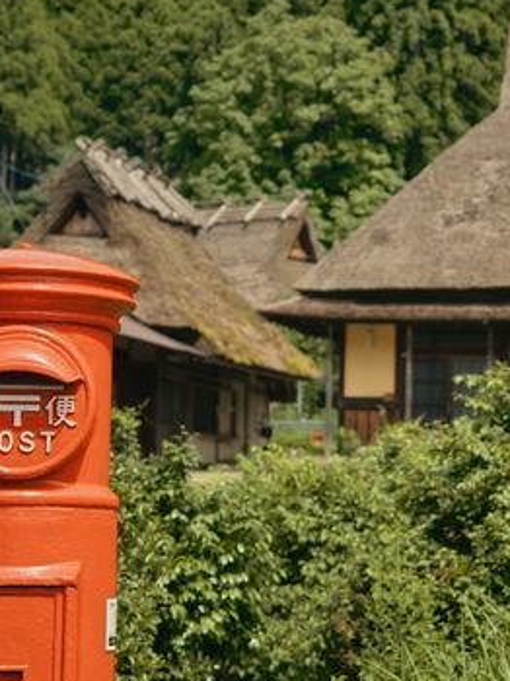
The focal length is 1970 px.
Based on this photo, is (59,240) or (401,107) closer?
(59,240)

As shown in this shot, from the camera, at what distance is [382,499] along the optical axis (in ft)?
39.9

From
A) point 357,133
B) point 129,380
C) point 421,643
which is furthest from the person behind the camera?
point 357,133

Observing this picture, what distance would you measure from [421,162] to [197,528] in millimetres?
52431

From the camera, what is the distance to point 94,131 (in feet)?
251

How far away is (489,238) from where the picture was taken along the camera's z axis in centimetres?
3491

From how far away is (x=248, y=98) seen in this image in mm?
64200

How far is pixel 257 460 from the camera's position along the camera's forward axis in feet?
42.3

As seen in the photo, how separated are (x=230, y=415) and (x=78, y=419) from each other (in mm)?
33676

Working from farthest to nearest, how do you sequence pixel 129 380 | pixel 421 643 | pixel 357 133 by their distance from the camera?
pixel 357 133 > pixel 129 380 > pixel 421 643

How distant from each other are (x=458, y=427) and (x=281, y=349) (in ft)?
92.2

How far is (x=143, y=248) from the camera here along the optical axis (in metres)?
35.1

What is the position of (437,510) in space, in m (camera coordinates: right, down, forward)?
(1.12, 1.05, 12.10)

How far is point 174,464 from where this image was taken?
38.2 ft

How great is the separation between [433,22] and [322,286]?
32127 mm

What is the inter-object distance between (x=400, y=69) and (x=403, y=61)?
29 cm

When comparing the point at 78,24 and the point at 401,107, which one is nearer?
the point at 401,107

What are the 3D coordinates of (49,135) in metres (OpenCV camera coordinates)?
(-7.92, -7.95, 76.76)

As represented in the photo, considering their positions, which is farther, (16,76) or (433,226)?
(16,76)

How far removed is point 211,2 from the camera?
7430cm

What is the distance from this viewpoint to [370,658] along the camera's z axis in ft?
34.8

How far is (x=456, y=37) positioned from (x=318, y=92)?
5781 mm

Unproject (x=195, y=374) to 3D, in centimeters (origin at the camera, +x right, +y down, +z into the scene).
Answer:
(-109, 62, 3657)
